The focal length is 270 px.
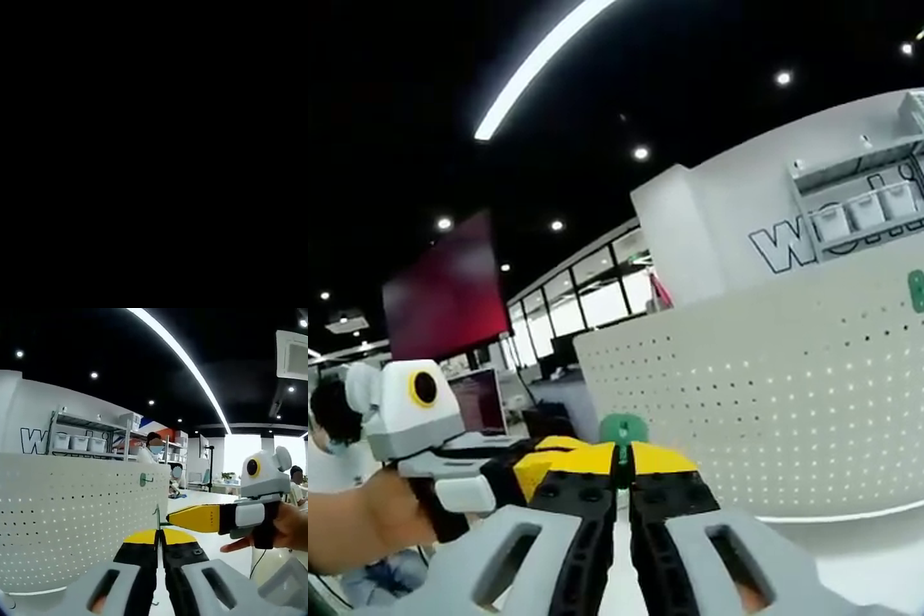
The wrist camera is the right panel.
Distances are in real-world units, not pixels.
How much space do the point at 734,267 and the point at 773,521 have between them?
102.28 inches

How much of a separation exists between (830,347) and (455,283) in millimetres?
800

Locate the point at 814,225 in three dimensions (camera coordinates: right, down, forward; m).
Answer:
(1.462, -0.633, 1.552)

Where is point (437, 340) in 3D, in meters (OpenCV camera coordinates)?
(-0.528, 0.091, 0.670)

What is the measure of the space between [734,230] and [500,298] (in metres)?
2.522

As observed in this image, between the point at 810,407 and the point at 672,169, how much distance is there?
2.859 meters

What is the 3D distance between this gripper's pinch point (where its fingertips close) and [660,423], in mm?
311

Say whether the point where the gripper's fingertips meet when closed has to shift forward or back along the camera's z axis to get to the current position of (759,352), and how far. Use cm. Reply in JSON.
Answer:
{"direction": "forward", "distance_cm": 15.8}

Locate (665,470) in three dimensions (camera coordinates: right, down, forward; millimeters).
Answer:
(17, 55, 79)

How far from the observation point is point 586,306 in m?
4.757

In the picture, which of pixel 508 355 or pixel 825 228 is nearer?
pixel 825 228

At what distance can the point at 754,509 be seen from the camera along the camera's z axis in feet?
0.969

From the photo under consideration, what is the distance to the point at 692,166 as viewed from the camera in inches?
105.03

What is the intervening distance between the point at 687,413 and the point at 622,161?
336.1 centimetres

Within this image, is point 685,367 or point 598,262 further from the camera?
point 598,262

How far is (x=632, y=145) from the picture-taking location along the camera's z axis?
9.195 feet

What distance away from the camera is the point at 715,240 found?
2.552 metres

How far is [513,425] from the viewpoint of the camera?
391.1cm

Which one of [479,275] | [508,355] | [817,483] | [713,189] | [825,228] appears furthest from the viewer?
[508,355]

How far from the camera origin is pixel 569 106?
2.011 metres

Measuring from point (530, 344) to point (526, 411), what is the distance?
3472mm

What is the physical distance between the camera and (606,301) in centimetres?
441.4

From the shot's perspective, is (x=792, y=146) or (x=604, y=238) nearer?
(x=792, y=146)

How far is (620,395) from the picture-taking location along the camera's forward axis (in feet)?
1.498

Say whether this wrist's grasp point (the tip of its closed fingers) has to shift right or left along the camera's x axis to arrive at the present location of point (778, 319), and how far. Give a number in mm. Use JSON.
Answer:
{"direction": "right", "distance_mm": 166}

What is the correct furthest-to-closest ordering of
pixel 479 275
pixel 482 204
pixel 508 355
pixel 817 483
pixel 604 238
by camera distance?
pixel 508 355, pixel 604 238, pixel 482 204, pixel 479 275, pixel 817 483

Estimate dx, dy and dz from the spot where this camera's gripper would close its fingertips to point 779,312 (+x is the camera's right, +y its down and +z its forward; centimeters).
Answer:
(16.7, -5.6, 13.7)
